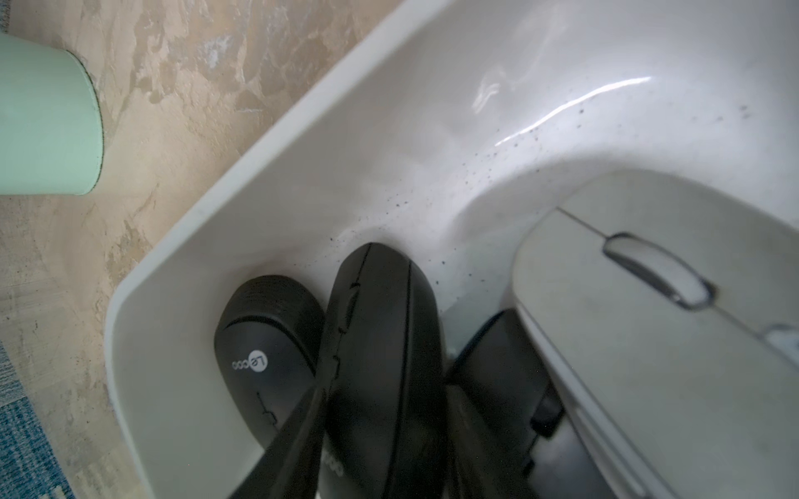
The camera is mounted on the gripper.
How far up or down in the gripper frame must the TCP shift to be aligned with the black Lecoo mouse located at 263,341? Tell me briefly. About 0.3 cm up.
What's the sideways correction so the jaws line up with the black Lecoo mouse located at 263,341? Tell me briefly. Best guess: 5.0 cm left.
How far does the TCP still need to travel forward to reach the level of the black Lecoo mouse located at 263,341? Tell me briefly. That'd be 2.2 cm.
